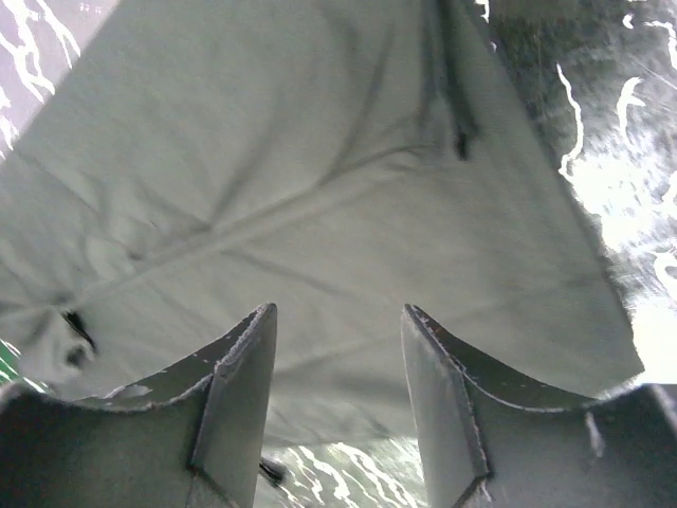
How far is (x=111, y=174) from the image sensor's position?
26.6cm

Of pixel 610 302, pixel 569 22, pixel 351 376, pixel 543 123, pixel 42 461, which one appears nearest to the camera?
pixel 42 461

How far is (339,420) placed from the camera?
1.092 ft

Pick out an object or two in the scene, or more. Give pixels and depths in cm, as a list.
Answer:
- cloth (317, 159): 20.7 cm

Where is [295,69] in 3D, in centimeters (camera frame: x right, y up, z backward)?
(-2.1, 8.5, -18.6)

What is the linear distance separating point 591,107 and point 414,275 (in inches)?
4.41

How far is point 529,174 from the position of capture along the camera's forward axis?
0.17 m

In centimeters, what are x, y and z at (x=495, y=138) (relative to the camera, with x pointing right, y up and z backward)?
(6.4, 5.0, -17.2)

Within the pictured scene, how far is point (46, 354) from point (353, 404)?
375 mm

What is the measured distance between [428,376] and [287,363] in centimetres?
22.3

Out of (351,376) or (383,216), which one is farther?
(351,376)

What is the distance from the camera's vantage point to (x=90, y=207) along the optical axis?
0.29 m

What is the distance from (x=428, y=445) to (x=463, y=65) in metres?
0.14

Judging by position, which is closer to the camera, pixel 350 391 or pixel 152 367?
pixel 350 391

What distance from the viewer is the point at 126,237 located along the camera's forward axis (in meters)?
0.30

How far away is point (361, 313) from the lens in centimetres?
25.6

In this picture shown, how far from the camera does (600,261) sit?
0.608ft

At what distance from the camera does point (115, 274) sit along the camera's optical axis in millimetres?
329
